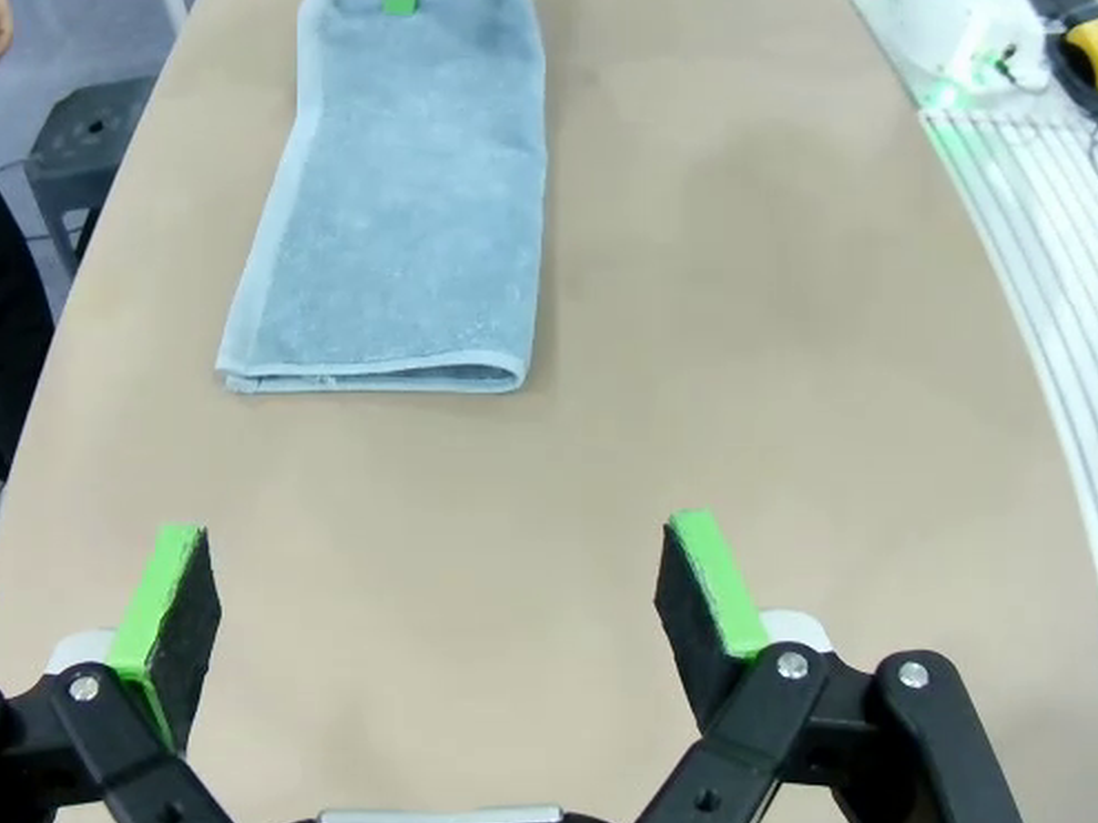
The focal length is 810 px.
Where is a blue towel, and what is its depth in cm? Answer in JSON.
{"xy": [398, 249], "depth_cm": 48.2}
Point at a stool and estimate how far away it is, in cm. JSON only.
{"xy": [76, 154], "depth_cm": 134.3}
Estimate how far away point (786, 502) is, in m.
0.361
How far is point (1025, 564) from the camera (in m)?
0.318
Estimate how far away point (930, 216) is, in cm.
45.9
